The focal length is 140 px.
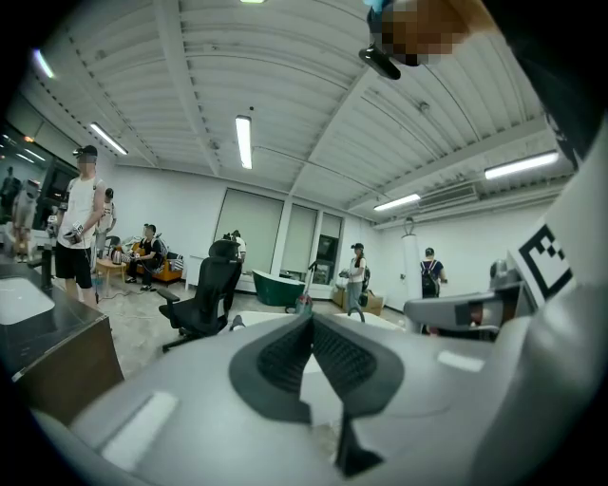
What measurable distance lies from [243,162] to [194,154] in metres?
1.423

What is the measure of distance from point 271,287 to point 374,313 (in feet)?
7.734

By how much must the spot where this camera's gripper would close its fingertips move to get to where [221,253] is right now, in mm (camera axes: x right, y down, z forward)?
(-650, 32, 881)

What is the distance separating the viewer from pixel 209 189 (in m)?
2.976

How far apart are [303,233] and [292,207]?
744 millimetres

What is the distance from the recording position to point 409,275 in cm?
16.2

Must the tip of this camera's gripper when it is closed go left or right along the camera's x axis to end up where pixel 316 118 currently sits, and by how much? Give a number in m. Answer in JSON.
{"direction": "right", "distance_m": 0.121}

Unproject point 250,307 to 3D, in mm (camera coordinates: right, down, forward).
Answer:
(-1044, 1200, 2429)

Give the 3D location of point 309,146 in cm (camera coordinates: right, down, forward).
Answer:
(4.2, -151.7, 200.4)

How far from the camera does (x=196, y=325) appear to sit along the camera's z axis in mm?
811

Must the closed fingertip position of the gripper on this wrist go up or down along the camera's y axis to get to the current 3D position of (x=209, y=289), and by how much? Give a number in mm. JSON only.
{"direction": "down", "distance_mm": 298}

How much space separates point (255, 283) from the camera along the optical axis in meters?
2.790

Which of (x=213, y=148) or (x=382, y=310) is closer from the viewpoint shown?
(x=213, y=148)

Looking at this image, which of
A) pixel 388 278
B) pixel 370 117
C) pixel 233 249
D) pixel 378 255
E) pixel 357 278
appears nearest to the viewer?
pixel 233 249

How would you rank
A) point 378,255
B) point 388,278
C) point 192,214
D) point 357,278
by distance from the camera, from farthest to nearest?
point 378,255 → point 388,278 → point 192,214 → point 357,278

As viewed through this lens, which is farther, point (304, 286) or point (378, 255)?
point (378, 255)

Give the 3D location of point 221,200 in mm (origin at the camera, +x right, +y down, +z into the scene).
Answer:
(-2036, -1013, 3078)

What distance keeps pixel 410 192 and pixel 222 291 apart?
3610 mm

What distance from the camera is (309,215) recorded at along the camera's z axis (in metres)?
3.842

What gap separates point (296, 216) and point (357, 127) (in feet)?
8.347

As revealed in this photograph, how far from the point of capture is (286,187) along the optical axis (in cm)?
335.6

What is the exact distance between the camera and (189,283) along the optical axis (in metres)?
2.306

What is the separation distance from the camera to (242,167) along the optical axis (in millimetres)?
2758

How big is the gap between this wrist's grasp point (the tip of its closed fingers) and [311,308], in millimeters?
2459

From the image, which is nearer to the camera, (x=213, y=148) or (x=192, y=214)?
(x=213, y=148)

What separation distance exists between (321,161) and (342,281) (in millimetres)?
2986

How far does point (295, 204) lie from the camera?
145.70 inches
